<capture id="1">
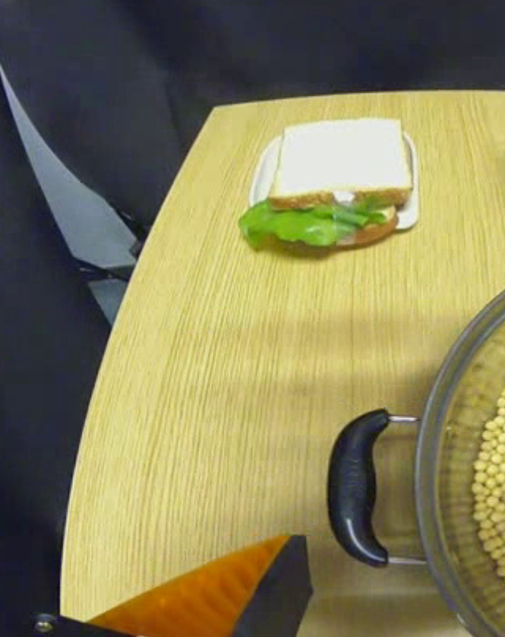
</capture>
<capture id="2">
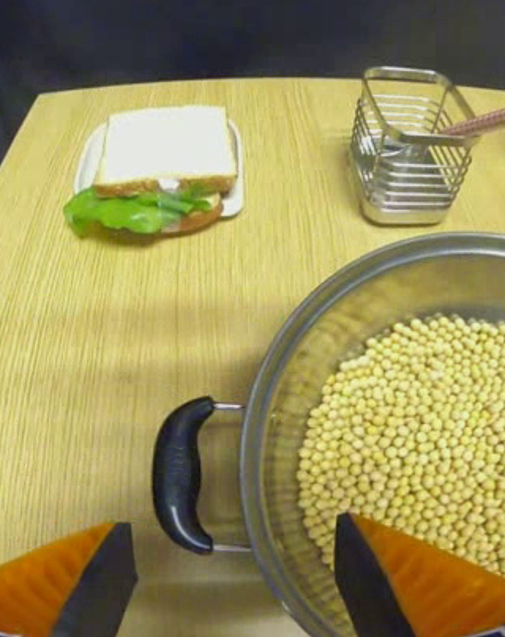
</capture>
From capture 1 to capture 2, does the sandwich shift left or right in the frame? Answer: Left.
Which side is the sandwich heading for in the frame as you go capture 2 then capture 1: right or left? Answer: Right.
